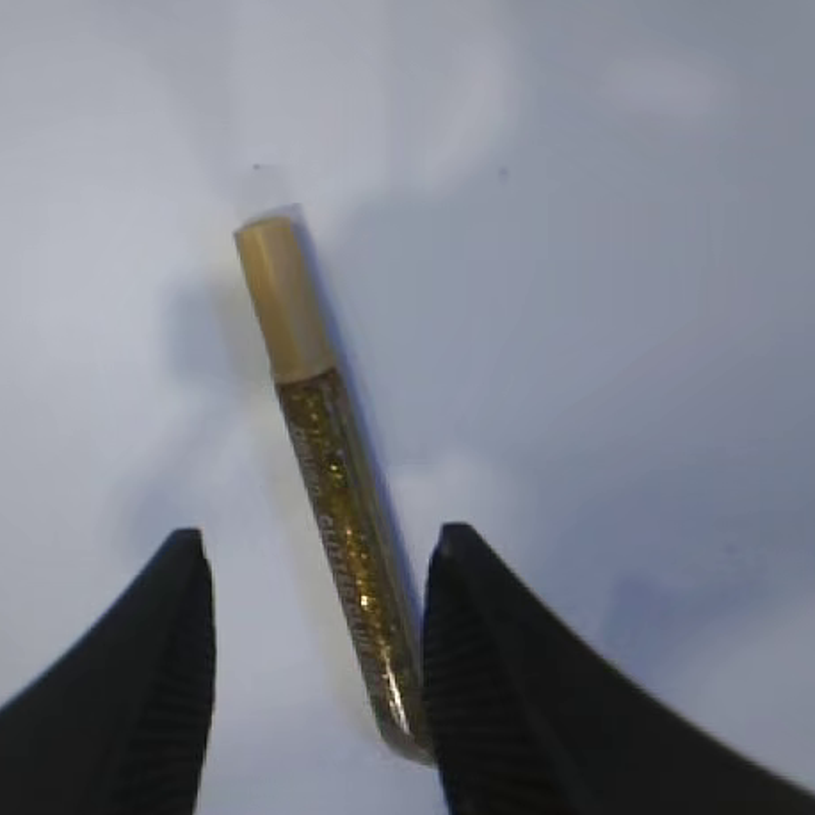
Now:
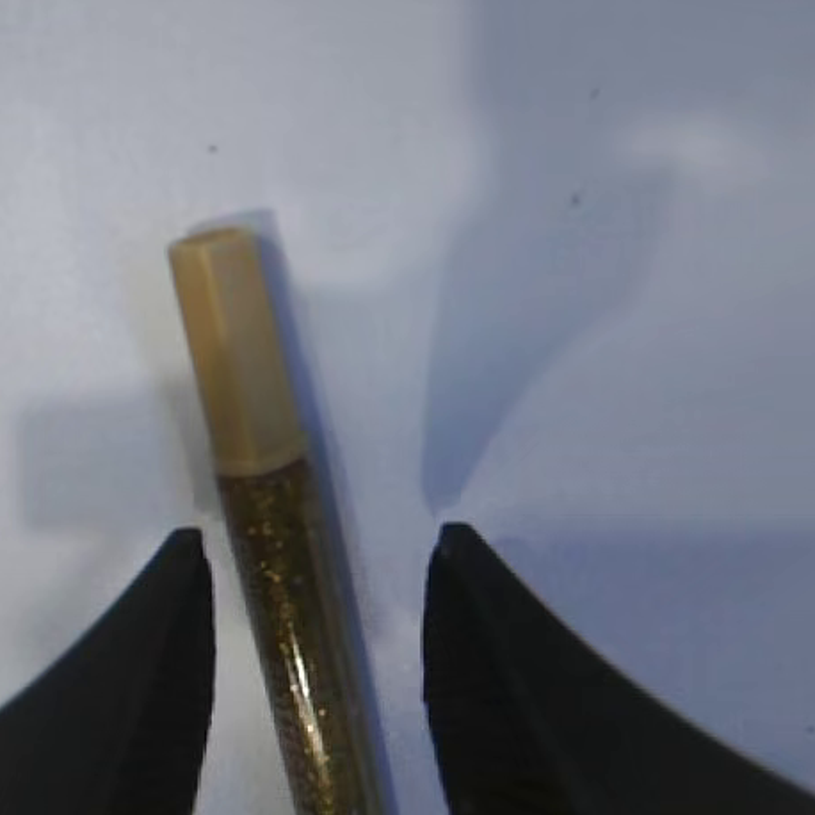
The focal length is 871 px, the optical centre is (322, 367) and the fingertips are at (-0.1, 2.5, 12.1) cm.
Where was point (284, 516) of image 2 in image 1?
[325, 409]
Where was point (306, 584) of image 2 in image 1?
[345, 456]
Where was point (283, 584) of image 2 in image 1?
[329, 455]
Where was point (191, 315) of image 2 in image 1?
[251, 277]
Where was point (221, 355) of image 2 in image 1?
[274, 303]
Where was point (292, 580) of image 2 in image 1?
[335, 453]
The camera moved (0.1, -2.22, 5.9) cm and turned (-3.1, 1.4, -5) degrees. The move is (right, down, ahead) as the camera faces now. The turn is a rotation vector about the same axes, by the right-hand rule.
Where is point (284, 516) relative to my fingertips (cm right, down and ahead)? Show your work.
Match in image 1: (325, 409)
Lens distortion: small
With the camera's turn undone = (325, 409) rotated by (3.1, -1.4, 5) degrees = (302, 361)
Shift in y = 361 − 516 = -155 px
Pixels from centre = 361 − 367 = -6 px
Depth = (focal length × move down − pixels from centre × move ahead) / shift = (871 × (-2.22) − (-6) × 5.9) / (-155) = (-1933.62 − (-35.4)) / (-155) = -1898.22 / (-155) = 12.2 cm
Right of the camera = (x − centre x) × depth / focal length = (284 − 322) × 12.2 / 871 = -0.5 cm
Down from the camera = (y − centre y) × depth / focal length = (516 − 367) × 12.2 / 871 = 2.1 cm
Offset = (right, down, depth) − fingertips = (-0.5, 2.1, 12.2) − (-0.1, 2.5, 12.1) = (-0.4, -0.4, 0.1) cm
Is that point where the fingertips would close? yes
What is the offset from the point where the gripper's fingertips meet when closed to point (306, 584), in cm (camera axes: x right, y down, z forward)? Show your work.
Match in image 1: (345, 456)
Lens distortion: small
With the camera's turn undone = (345, 456) rotated by (3.1, -1.4, 5) degrees = (318, 409)
Shift in y = 409 − 584 = -175 px
Pixels from centre = 409 − 367 = 42 px
Depth = (focal length × move down − pixels from centre × move ahead) / shift = (871 × (-2.22) − 42 × 5.9) / (-175) = (-1933.62 − 247.8) / (-175) = -2181.42 / (-175) = 12.5 cm
Right of the camera = (x − centre x) × depth / focal length = (306 − 322) × 12.5 / 871 = -0.2 cm
Down from the camera = (y − centre y) × depth / focal length = (584 − 367) × 12.5 / 871 = 3.1 cm
Offset = (right, down, depth) − fingertips = (-0.2, 3.1, 12.5) − (-0.1, 2.5, 12.1) = (-0.1, 0.6, 0.4) cm
Is that point where the fingertips would close? yes
